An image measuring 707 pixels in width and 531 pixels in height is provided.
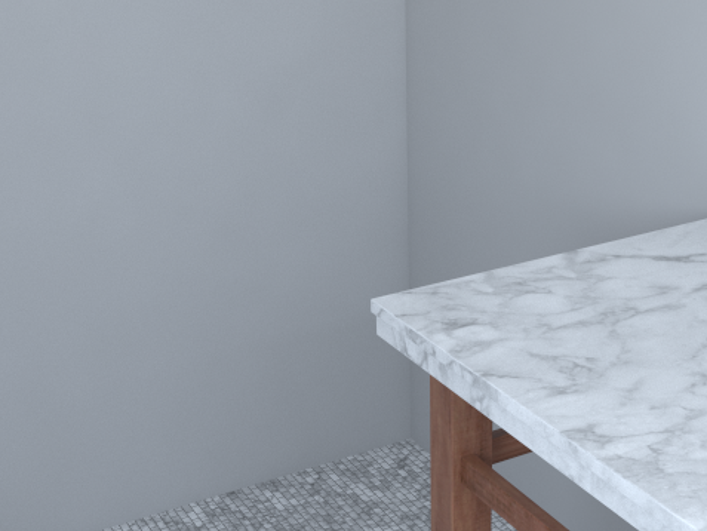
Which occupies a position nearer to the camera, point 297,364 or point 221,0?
point 221,0

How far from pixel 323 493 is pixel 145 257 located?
680mm

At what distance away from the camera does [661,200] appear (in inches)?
84.2

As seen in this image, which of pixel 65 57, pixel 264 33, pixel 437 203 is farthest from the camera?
pixel 437 203

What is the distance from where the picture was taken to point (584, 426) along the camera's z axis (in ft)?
4.54

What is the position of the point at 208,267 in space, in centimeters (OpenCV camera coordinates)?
(-30, 0, 272)

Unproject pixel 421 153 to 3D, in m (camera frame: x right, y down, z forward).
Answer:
(0.15, -0.24, 2.81)

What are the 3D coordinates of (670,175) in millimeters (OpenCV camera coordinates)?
(509, -144, 2107)

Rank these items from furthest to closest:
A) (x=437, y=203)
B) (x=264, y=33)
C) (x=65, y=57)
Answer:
(x=437, y=203), (x=264, y=33), (x=65, y=57)

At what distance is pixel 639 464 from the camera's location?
1310mm

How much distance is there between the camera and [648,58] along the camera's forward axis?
2.09 m

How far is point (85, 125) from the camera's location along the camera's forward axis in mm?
2495

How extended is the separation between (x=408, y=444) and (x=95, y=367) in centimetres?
81

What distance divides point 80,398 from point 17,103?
0.63 m

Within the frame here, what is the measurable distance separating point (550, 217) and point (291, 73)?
2.05 feet

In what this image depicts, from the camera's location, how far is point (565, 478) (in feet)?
8.42

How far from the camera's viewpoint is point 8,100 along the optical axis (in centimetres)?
241

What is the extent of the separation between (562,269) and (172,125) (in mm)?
1060

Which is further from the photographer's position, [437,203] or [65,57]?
[437,203]

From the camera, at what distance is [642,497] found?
1.27 m

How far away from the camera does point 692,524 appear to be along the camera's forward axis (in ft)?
3.97

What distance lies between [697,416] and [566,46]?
1.03 meters

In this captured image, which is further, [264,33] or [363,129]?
[363,129]
